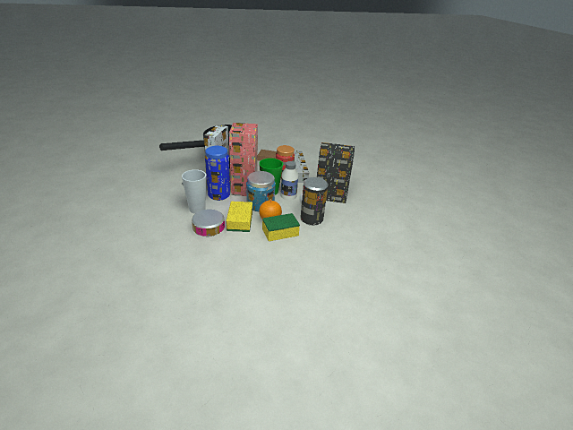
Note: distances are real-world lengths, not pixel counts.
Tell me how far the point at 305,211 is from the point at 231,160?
0.27 meters

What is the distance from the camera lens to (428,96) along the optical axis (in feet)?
6.94

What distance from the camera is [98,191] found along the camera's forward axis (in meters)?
1.13

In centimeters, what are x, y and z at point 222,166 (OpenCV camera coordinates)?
(-18.1, -13.8, 105.6)

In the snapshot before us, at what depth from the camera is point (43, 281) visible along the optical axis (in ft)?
2.69

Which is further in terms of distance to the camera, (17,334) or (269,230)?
(269,230)

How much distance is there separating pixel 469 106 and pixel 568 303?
1441mm

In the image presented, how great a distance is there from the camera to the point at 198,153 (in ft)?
4.50

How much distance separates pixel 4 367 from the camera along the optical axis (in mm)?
651

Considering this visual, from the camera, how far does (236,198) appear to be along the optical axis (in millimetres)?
1137

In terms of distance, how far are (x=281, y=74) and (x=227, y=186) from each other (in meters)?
1.46

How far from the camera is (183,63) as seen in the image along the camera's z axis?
7.996ft

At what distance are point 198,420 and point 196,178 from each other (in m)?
0.64

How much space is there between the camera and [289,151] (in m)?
1.20

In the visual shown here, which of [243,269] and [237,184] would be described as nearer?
[243,269]

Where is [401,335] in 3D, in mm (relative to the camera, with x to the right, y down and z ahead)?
(232, 243, 752)

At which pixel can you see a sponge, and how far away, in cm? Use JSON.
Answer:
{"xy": [280, 227], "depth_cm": 96.4}

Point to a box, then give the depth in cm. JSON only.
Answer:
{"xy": [336, 169], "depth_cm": 108.6}

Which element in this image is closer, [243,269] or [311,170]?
[243,269]
